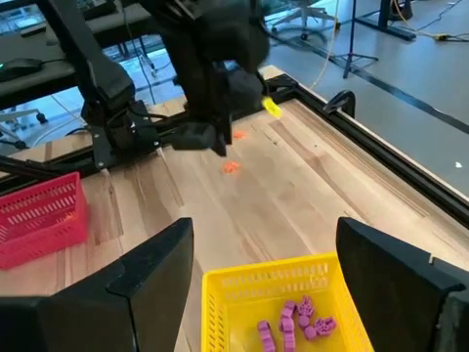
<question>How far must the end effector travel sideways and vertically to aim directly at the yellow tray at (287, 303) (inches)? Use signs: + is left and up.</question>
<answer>[-1.6, -7.7]</answer>
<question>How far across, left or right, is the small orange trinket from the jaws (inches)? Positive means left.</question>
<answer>0.9</answer>
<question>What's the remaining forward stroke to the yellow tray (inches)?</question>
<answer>7.0</answer>
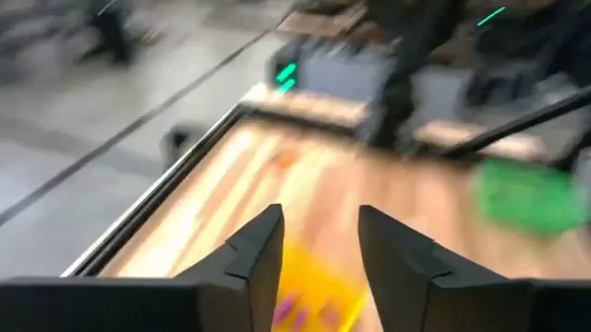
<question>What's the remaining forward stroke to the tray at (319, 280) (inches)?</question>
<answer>8.7</answer>
